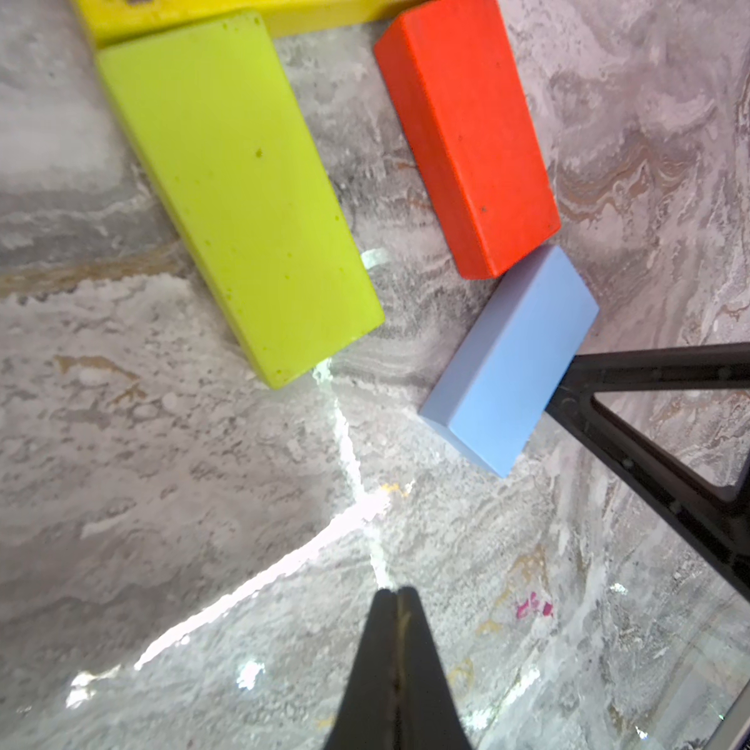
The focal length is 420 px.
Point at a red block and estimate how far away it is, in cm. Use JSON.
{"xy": [445, 55], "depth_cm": 9.6}
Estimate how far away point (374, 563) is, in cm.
12.2
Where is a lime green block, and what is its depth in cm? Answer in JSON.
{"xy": [195, 82], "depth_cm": 7.3}
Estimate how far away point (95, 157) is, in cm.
7.9
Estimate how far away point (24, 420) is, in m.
0.079
